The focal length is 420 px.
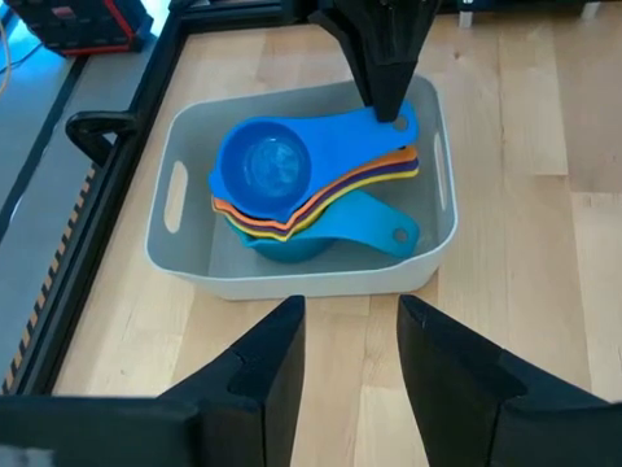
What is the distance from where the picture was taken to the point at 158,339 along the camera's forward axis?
0.331 meters

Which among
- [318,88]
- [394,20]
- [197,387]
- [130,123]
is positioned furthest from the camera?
[130,123]

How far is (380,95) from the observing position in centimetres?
25.7

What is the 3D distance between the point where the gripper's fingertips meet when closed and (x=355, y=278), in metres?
0.164

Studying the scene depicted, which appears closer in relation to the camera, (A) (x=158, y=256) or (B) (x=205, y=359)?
(A) (x=158, y=256)

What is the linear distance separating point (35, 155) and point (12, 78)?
65.5cm

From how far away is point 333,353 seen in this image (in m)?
0.297

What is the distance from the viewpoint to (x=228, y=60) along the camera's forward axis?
463 mm

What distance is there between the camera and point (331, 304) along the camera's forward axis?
1.030 feet

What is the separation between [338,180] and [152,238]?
0.428 feet

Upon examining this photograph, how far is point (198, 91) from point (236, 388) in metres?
0.441

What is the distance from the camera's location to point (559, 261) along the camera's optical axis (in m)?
0.292

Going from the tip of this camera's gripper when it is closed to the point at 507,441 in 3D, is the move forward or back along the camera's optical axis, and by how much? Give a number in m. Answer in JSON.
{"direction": "back", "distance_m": 0.053}

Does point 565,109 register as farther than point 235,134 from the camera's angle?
Yes

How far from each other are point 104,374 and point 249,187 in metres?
0.189

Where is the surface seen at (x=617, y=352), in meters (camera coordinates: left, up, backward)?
(-0.192, -0.074, -0.259)

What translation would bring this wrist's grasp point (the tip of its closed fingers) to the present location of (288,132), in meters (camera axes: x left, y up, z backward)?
(0.026, 0.088, -0.175)

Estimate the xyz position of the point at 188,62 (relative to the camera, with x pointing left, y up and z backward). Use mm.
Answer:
(139, 193, -476)

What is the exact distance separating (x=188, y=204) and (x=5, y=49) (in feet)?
8.820

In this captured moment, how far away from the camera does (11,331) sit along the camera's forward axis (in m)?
1.417

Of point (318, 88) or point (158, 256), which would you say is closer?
point (158, 256)

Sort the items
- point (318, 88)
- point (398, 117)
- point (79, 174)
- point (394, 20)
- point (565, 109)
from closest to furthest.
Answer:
point (394, 20) → point (398, 117) → point (318, 88) → point (565, 109) → point (79, 174)

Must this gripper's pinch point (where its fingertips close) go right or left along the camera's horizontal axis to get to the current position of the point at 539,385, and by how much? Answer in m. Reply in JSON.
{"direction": "right", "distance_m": 0.024}

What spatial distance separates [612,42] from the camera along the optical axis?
365 millimetres

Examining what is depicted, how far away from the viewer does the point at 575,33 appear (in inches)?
14.88

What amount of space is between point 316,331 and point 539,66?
0.302 m

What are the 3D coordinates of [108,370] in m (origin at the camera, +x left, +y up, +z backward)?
(0.161, -0.108, -0.328)
